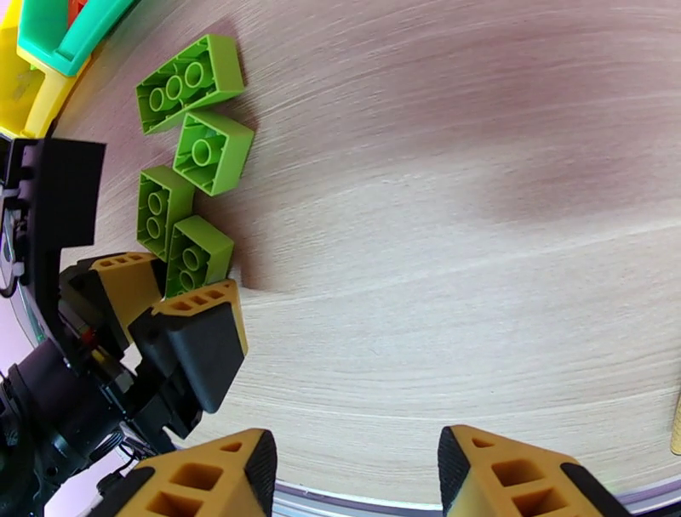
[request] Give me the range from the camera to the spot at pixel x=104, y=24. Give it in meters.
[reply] 0.133
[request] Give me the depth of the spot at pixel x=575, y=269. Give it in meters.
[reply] 0.129
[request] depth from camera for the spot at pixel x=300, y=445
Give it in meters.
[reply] 0.248
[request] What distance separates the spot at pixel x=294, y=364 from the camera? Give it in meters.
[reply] 0.212
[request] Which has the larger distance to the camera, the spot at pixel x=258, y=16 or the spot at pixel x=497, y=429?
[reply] spot at pixel x=497, y=429
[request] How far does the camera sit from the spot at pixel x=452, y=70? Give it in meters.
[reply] 0.119
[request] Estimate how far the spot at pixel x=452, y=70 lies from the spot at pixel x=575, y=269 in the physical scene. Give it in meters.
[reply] 0.096
